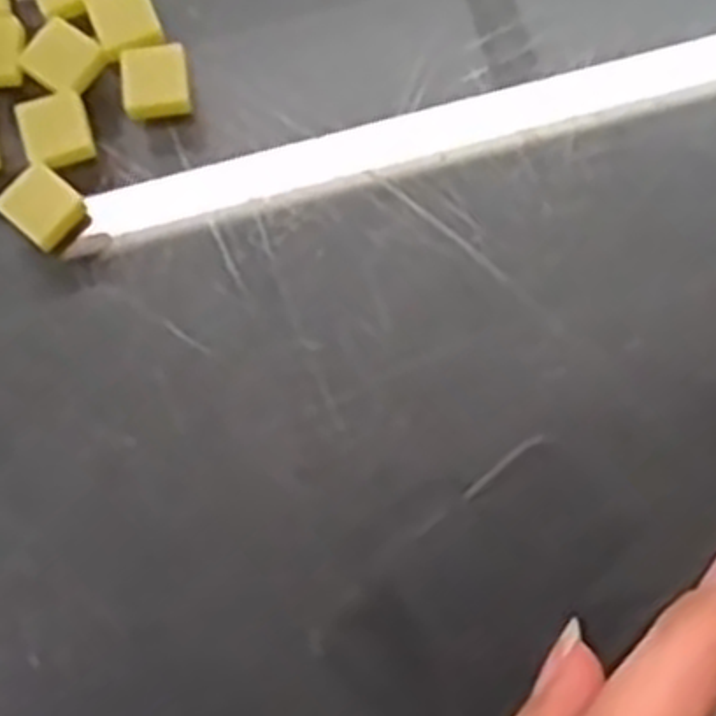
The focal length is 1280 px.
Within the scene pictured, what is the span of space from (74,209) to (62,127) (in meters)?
0.014

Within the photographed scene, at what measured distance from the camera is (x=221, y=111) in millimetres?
1039

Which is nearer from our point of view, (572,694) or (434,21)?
(572,694)

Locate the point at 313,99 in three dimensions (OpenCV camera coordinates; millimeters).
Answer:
(-37, -215, 1052)

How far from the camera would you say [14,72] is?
0.209 metres

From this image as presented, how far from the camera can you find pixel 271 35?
102.5 cm

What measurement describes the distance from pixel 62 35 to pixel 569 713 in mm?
132

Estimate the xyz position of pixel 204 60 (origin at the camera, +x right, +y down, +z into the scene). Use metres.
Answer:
(-0.124, -0.240, 1.022)

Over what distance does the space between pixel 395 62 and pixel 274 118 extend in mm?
112

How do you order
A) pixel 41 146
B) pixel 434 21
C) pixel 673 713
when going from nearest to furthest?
pixel 673 713, pixel 41 146, pixel 434 21

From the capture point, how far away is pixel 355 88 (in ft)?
3.472

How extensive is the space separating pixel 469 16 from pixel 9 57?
0.872 m

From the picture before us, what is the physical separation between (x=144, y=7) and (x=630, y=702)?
13.2 cm

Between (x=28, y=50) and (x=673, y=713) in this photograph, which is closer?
(x=673, y=713)

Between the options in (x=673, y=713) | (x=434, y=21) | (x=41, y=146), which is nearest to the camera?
(x=673, y=713)

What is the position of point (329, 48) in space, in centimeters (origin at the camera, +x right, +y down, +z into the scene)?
(-2.4, -25.4, 103.8)

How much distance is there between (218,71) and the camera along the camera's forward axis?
1.029 metres

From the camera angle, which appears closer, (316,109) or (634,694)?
(634,694)

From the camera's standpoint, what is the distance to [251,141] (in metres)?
1.047

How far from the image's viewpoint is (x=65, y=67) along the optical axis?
0.208 meters

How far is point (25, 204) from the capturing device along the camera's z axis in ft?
0.668

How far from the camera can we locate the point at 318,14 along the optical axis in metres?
1.026

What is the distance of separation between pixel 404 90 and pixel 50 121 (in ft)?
2.895
